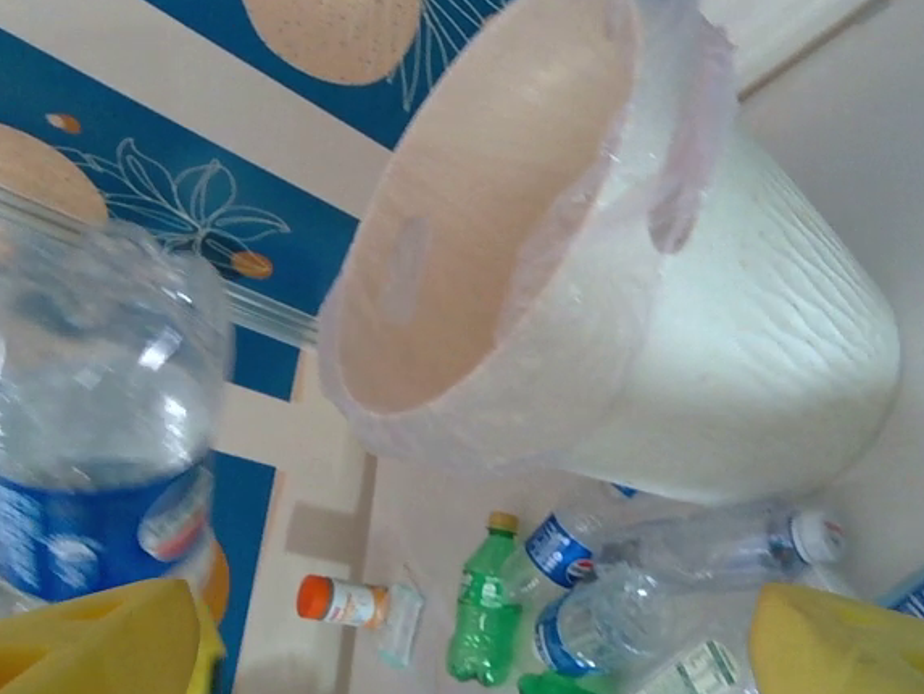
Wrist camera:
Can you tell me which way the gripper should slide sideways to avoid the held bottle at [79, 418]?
right
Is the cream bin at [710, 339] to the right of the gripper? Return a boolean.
true
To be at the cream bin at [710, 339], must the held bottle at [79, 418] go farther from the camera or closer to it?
farther
